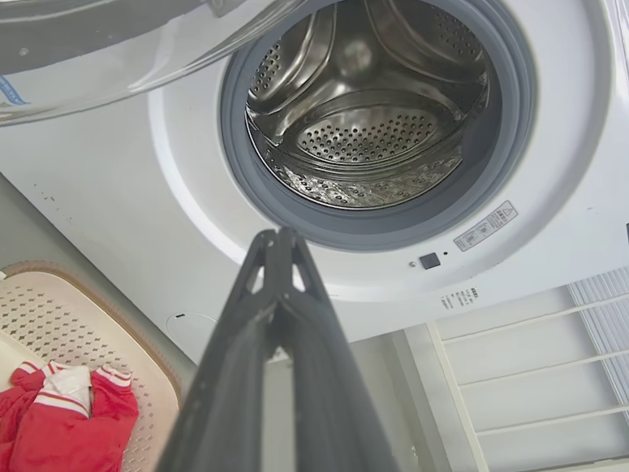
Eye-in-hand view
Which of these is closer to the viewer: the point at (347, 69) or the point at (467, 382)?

The point at (347, 69).

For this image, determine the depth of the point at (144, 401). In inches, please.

~20 inches.

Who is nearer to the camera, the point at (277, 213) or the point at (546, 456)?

The point at (277, 213).

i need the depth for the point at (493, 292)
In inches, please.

~22 inches.

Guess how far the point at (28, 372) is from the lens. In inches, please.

~18 inches.

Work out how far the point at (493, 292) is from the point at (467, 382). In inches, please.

~57 inches.

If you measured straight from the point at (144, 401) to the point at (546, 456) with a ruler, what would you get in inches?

~66 inches.

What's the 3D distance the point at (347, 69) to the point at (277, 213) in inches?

~16 inches.

